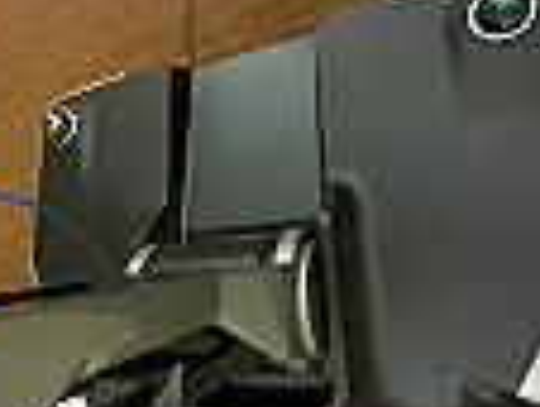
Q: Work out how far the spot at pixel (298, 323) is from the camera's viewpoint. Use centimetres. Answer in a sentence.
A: The spot at pixel (298, 323) lies at roughly 35cm from the camera.
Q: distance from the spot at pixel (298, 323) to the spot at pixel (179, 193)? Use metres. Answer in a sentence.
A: As the crow flies, the spot at pixel (298, 323) to the spot at pixel (179, 193) is 0.24m.
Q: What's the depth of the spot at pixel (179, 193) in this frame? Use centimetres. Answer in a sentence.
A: The camera sees the spot at pixel (179, 193) at a depth of 52cm.
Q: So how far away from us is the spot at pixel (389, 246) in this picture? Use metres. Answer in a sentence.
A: The spot at pixel (389, 246) sits 0.41m from the camera.
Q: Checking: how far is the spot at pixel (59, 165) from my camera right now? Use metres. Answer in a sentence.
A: The estimated depth of the spot at pixel (59, 165) from the camera is 0.58m.
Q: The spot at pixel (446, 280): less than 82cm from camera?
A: yes
